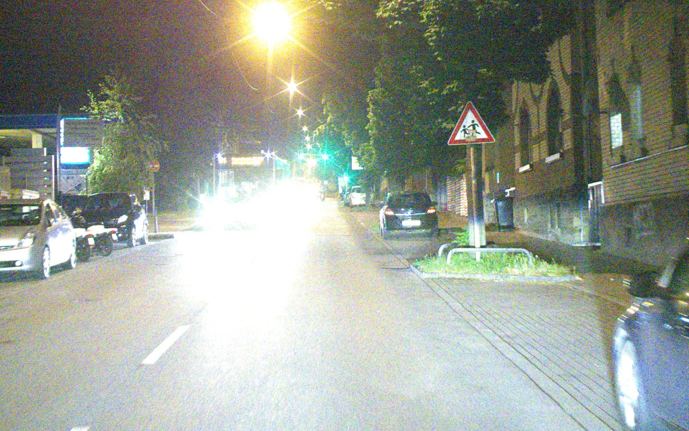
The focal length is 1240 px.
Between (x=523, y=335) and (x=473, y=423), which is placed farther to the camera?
(x=523, y=335)

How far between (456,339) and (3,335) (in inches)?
204

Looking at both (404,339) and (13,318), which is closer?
(404,339)

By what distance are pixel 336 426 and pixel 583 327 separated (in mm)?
5877

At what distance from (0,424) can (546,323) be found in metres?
7.24

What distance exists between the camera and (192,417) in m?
8.56

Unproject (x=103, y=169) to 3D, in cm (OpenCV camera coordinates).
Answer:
(-973, -182, 5003)

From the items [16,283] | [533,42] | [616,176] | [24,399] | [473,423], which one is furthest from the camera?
[616,176]

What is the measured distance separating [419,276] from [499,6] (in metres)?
5.03

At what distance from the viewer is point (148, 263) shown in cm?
2653

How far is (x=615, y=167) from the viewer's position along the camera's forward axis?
94.3 feet

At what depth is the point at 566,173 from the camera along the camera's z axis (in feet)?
103

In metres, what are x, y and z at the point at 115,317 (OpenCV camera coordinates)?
(-2.86, 1.26, 15.49)

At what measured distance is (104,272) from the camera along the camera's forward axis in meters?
24.4

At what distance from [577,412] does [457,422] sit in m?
0.87

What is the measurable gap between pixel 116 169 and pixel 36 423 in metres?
41.9

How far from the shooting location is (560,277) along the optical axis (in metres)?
19.3

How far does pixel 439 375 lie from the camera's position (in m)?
10.4

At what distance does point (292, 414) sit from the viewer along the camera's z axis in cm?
863

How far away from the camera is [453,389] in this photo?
376 inches

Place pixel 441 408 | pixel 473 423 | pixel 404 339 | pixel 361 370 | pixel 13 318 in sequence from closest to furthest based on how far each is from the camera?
pixel 473 423, pixel 441 408, pixel 361 370, pixel 404 339, pixel 13 318

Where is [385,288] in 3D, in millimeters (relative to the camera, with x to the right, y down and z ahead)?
(636, 1129, 19423)

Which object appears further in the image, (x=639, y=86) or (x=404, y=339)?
(x=639, y=86)
